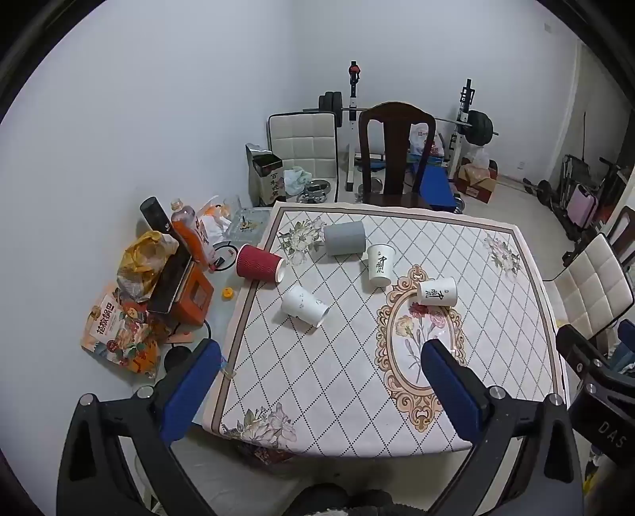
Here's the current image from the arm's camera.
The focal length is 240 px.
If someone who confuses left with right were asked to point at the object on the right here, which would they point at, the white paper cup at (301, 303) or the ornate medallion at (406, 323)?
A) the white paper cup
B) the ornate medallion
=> A
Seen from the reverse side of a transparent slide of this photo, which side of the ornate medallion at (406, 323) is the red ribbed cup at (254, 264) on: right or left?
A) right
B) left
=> A
